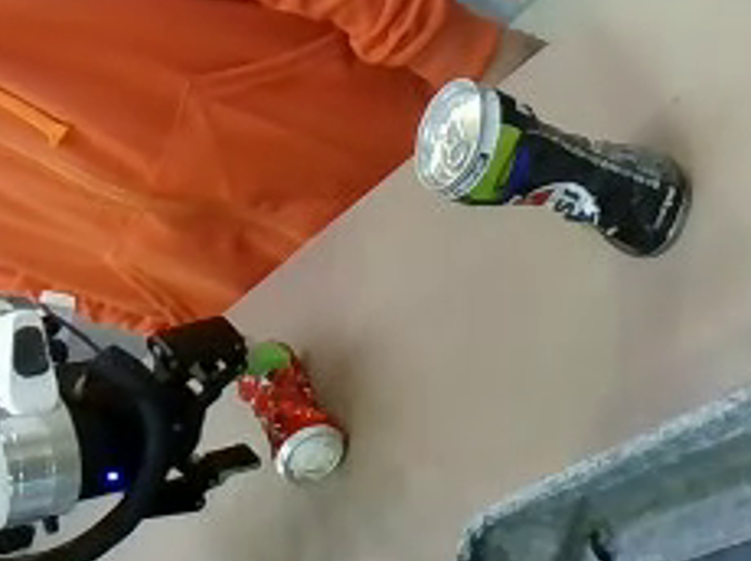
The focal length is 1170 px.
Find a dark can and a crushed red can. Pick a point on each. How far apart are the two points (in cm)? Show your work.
Dark can: pixel (488, 151), depth ≈ 51.7 cm
Crushed red can: pixel (305, 438), depth ≈ 81.5 cm
Offset in the image plane ≈ 18.4 cm
Depth offset = 81.5 − 51.7 = 29.8 cm
Total distance = √(offset in the image plane² + depth offset²) = √(18.4² + 29.8²) = 35.0 cm
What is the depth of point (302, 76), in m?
0.969
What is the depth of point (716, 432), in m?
0.431
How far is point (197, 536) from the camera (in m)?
1.015
